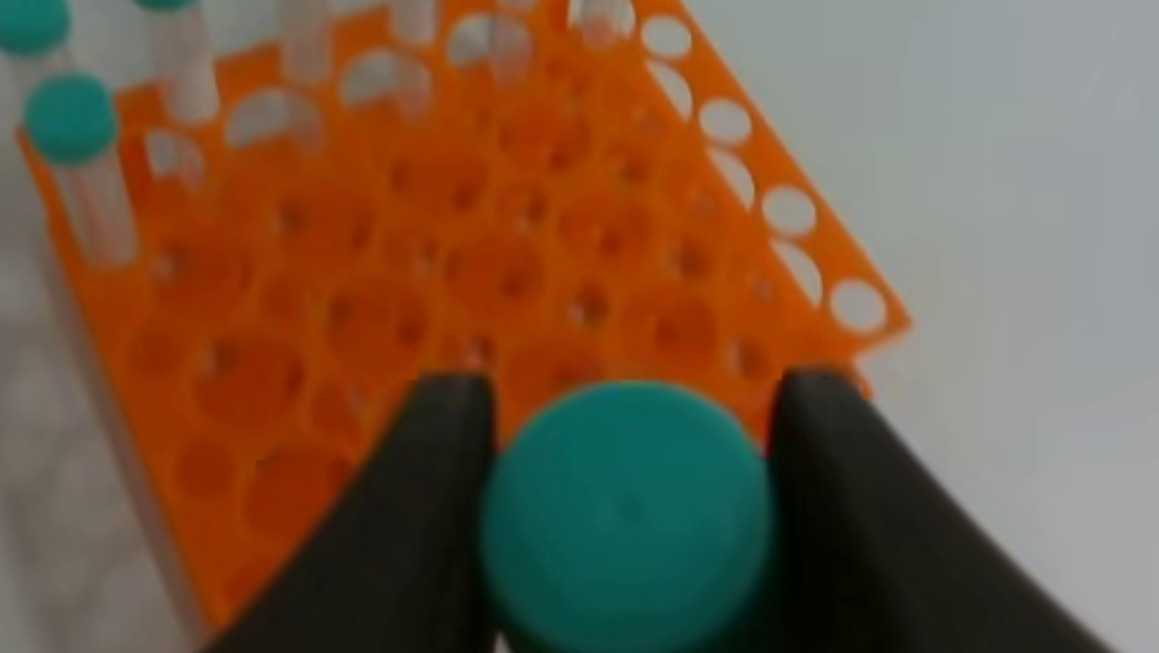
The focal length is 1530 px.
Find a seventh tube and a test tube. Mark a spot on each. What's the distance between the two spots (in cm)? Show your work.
Seventh tube: at (74, 160), depth ≈ 35.9 cm
Test tube: at (626, 530), depth ≈ 10.1 cm
Offset in the image plane ≈ 12.2 cm
Depth offset = 35.9 - 10.1 = 25.8 cm
Total distance = sqrt(offset in the image plane^2 + depth offset^2) = sqrt(12.2^2 + 25.8^2) = 28.5 cm
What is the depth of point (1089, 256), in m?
0.513
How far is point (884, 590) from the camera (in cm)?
8.4
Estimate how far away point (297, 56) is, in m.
0.442
